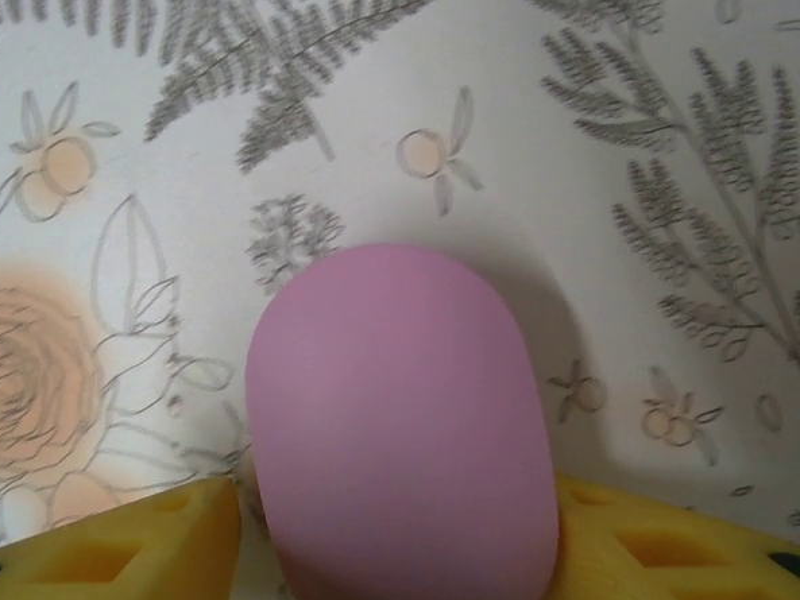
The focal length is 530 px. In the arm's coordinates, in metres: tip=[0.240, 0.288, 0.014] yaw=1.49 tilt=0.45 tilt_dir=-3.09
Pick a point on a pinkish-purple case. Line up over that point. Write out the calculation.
Pinkish-purple case: at (401, 436)
Where the gripper would land: (378, 500)
Offset right in the image: about 0.005 m
Offset up in the image: about 0.017 m
Image right, in the arm's axes = (cos(yaw), sin(yaw)) = (cos(1.49), sin(1.49)) = (0.081, 0.997)
Image up, in the arm's axes = (-sin(yaw), cos(yaw)) = (-0.997, 0.081)
Move = offset right * image right + offset up * image up = 0.005 * (0.081, 0.997) + 0.017 * (-0.997, 0.081) = (-0.017, 0.006) m
Target = tip + move = (0.240, 0.288) + (-0.017, 0.006) = (0.223, 0.294) m
Distance to move = sqrt((-0.017)^2 + 0.006^2) = 0.018 m
Lined up before the move (within 0.02 m)? 0.018 < 0.02, so yes
